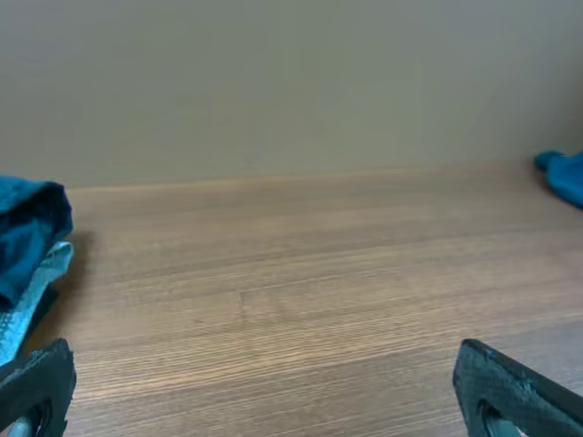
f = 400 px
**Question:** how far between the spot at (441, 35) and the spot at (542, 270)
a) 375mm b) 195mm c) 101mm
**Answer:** a) 375mm

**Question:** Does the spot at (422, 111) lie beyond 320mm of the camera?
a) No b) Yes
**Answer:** b) Yes

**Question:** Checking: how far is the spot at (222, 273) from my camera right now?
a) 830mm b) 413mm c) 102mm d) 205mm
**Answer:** b) 413mm

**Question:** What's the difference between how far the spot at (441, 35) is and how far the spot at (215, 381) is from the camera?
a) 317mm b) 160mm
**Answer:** a) 317mm

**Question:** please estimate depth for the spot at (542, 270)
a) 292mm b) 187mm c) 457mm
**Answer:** c) 457mm

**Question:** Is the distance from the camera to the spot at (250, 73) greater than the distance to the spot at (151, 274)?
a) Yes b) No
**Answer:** a) Yes

